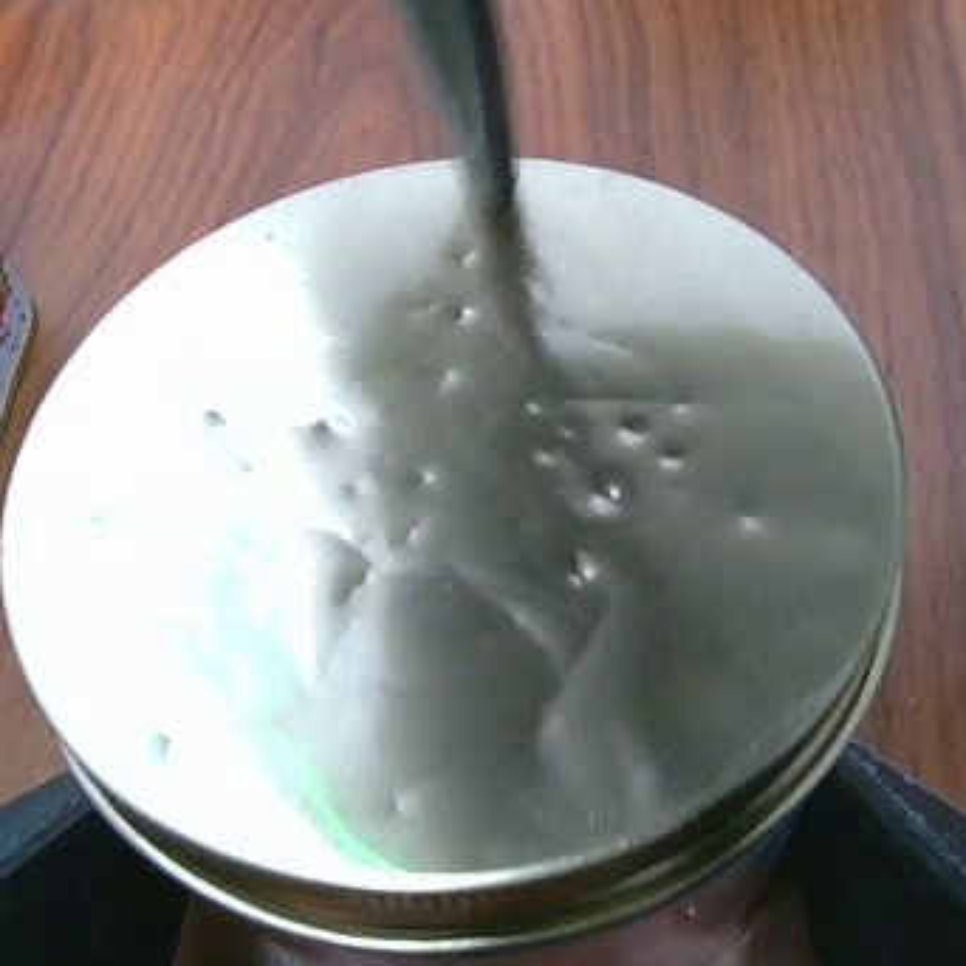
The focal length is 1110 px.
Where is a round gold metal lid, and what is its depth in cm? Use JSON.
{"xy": [419, 583], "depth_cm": 9.3}
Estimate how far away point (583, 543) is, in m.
0.094
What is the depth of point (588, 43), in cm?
24.1
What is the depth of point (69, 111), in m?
0.237
